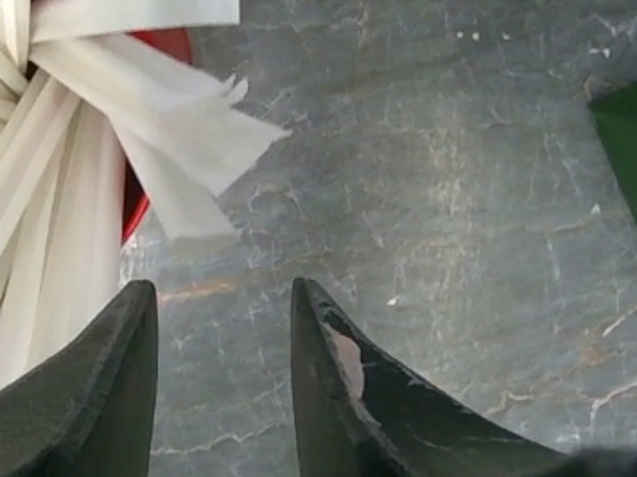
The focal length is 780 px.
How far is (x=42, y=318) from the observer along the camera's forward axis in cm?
19.4

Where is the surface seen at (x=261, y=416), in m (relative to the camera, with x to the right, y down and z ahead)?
(-0.031, 0.092, 0.406)

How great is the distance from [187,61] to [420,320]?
0.171m

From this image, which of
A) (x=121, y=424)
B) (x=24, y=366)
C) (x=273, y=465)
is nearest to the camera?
(x=121, y=424)

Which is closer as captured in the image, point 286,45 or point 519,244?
point 286,45

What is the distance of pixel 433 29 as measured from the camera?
354 millimetres

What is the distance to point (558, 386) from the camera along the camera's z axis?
0.417 metres

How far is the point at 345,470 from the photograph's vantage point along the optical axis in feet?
0.261

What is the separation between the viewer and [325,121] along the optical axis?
362 millimetres

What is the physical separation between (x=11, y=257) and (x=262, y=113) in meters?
0.178

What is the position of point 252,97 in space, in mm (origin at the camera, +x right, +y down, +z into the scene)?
(-31, -65, 356)

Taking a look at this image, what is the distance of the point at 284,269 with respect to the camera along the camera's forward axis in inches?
15.06

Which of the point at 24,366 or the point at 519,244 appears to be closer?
the point at 24,366

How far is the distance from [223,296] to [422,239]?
10.1cm

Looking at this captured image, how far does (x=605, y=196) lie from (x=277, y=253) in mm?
160

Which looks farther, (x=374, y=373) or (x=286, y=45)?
(x=286, y=45)

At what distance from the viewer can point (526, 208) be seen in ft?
1.264

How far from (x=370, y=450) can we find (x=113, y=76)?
126 millimetres

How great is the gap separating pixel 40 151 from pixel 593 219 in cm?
27.2

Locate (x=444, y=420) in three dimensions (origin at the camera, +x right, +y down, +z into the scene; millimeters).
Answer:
(13, 19, 85)

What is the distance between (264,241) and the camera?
377 mm

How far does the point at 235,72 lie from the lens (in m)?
0.351

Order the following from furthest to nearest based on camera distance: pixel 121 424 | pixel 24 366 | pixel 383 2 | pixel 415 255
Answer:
pixel 415 255 > pixel 383 2 > pixel 24 366 > pixel 121 424
